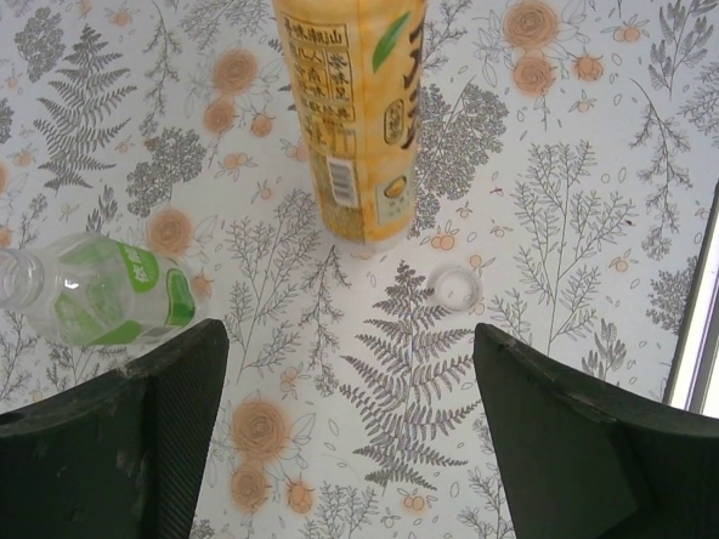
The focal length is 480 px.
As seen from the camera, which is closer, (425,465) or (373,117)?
(373,117)

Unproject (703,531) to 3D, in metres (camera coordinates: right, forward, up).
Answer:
(0.041, 0.057, -0.031)

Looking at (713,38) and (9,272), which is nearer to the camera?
(9,272)

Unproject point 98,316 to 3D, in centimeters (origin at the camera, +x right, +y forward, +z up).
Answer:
(-14.7, 26.2, -2.6)

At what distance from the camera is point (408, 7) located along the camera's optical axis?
172 millimetres

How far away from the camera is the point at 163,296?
12.08 inches

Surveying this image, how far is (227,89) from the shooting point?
39.6 centimetres

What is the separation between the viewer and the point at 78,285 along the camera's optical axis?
0.25 metres

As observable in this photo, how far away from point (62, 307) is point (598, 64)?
386mm

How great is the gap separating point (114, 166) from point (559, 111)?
0.36m

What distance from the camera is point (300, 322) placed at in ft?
1.17

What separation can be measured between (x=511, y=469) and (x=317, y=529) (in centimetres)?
26.3

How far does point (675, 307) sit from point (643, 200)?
75 mm

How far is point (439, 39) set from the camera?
0.37 m

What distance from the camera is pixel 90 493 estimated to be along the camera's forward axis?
73 millimetres

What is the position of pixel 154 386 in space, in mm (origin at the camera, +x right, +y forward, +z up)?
(-42, 95, -24)

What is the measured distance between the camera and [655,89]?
342 mm

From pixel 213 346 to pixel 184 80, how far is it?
1.140ft

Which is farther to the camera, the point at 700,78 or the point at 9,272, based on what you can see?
the point at 700,78

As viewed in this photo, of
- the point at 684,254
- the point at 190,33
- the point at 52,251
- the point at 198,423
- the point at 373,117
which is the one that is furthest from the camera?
the point at 190,33

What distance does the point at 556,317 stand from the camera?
33.0 centimetres

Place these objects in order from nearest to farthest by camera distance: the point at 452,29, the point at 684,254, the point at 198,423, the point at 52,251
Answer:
the point at 198,423 → the point at 52,251 → the point at 684,254 → the point at 452,29

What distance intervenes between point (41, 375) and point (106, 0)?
1.125 feet
